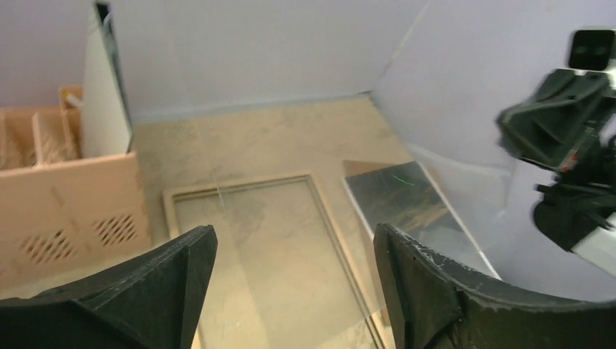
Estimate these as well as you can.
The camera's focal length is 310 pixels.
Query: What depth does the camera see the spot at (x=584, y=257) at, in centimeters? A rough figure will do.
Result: 37 cm from the camera.
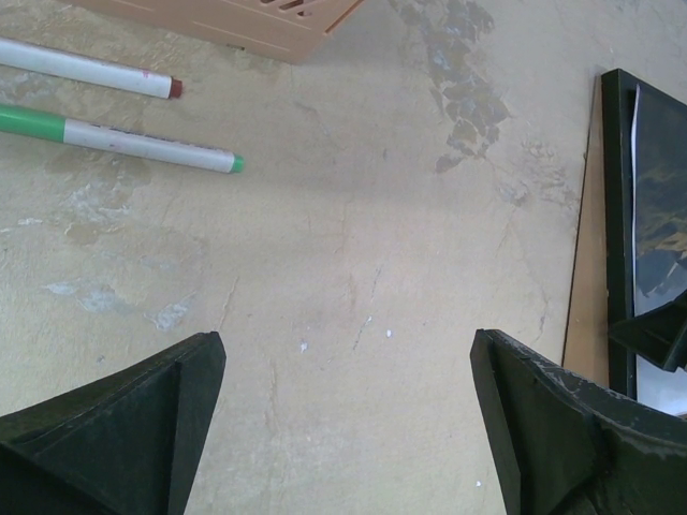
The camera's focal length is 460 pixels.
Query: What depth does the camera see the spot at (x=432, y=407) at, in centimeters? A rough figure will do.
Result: 37 cm from the camera.
